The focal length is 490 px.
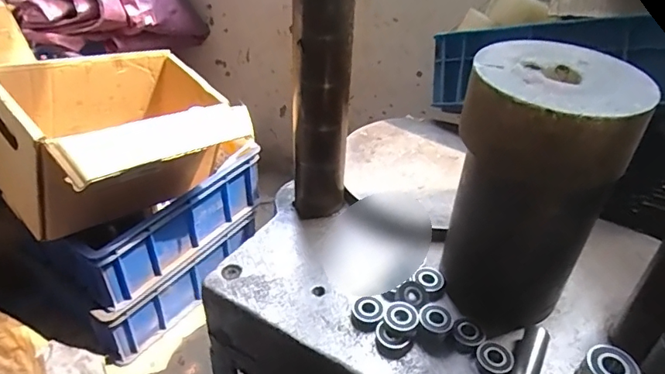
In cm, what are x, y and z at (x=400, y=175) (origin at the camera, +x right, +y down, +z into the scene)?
(9.5, -1.6, 68.3)

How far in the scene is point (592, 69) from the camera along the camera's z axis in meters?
0.43

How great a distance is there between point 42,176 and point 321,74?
1.486 feet

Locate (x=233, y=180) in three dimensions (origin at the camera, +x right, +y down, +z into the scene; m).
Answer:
(-0.200, -0.013, 1.004)

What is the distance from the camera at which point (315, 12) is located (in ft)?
1.59

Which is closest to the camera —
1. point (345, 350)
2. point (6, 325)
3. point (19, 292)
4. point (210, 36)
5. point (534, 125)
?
point (534, 125)

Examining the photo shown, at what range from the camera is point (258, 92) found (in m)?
1.43

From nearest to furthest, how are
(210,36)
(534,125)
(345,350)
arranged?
(534,125) < (345,350) < (210,36)

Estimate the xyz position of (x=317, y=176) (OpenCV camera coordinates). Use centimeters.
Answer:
(-1.8, -1.3, 59.7)

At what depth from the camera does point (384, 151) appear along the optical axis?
2.394 feet

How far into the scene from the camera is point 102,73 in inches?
34.40

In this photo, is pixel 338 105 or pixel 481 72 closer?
pixel 481 72

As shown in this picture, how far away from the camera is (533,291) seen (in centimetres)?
49.6

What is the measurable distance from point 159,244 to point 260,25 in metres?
0.70

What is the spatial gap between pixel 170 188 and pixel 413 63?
0.60 meters

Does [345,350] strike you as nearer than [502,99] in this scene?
No

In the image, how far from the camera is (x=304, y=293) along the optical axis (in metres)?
0.54

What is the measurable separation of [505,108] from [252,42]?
1097 millimetres

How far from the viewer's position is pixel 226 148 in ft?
3.34

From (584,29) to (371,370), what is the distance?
0.53 meters

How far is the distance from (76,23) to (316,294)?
0.91 meters

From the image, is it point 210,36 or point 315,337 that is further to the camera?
point 210,36

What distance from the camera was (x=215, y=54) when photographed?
1.40 metres
